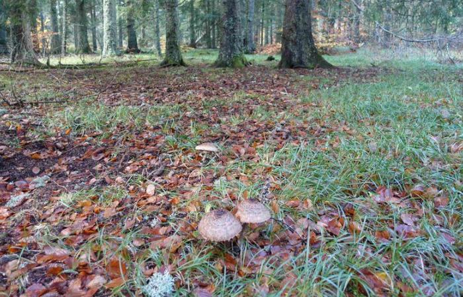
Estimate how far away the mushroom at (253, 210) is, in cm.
175.2
